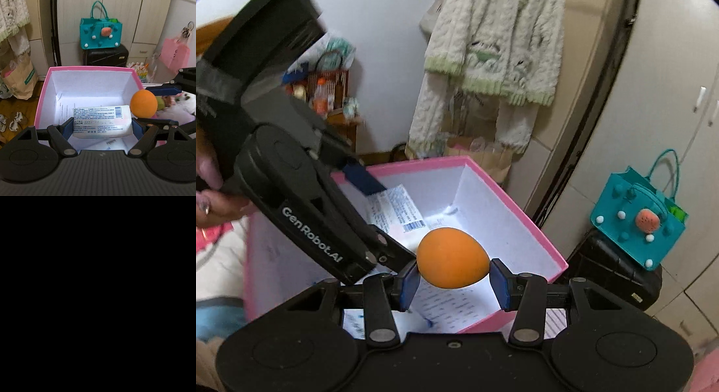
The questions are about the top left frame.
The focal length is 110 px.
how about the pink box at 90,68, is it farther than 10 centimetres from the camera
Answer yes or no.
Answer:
yes
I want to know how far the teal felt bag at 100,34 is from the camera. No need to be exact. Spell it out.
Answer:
sixty-six centimetres
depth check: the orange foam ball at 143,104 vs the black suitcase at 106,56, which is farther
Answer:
the black suitcase
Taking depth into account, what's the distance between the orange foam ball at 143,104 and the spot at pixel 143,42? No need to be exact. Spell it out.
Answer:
one hundred ten centimetres
